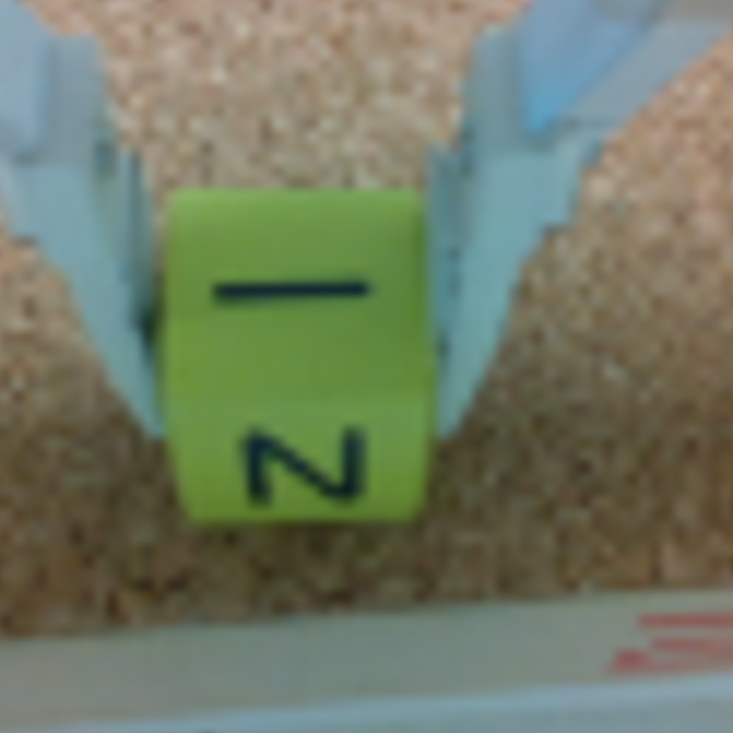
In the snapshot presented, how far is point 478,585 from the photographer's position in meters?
0.177

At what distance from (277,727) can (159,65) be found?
144mm

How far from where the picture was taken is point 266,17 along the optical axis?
23.4 centimetres

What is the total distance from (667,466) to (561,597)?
0.027 metres

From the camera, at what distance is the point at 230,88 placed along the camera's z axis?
0.224 m

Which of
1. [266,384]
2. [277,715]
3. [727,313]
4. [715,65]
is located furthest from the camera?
[277,715]

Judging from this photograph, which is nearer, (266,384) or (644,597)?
(266,384)

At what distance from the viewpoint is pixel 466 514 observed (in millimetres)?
182

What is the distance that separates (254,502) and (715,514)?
0.221 feet

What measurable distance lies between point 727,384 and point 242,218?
3.26 inches

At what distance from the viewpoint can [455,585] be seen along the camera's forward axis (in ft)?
0.581

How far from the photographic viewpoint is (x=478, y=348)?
160 mm

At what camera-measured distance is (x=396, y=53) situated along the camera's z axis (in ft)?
0.754

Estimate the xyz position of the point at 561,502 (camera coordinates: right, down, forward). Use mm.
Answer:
(29, 20, 184)

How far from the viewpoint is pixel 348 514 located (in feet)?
0.575

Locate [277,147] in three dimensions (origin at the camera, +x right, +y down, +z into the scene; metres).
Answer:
(-0.016, -0.038, 0.218)

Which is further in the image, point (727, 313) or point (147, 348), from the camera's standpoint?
point (727, 313)

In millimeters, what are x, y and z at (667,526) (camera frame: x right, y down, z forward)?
(44, 23, 182)

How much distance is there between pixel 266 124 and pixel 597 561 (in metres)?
0.096

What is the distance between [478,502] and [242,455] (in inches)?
1.64

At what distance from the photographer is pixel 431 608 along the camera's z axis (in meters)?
0.177

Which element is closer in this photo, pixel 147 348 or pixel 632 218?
pixel 147 348

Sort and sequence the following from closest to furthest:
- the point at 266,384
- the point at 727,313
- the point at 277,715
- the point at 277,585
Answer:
the point at 266,384 < the point at 277,585 < the point at 727,313 < the point at 277,715
